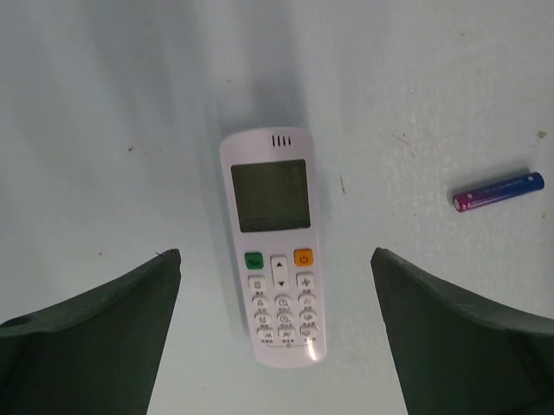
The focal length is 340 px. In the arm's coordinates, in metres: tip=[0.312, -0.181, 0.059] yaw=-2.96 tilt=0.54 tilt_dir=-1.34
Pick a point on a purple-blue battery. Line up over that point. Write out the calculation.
Purple-blue battery: at (531, 181)
Spot straight below the gripper: (277, 228)
Offset right in the picture ~ 0.131 m
Offset up in the picture ~ 0.022 m
Picture right, in the arm's axes = (cos(yaw), sin(yaw)) = (cos(-2.96), sin(-2.96)) = (-0.984, -0.181)
Picture up, in the arm's axes = (-sin(yaw), cos(yaw)) = (0.181, -0.984)
Move = offset right * picture right + offset up * picture up = 0.131 * (-0.984, -0.181) + 0.022 * (0.181, -0.984) = (-0.125, -0.045) m
Goal = tip + move = (0.312, -0.181) + (-0.125, -0.045) = (0.187, -0.226) m
Distance to move = sqrt((-0.125)**2 + (-0.045)**2) = 0.133 m
Lined up already (within 0.02 m)? 0.133 >= 0.02, so no
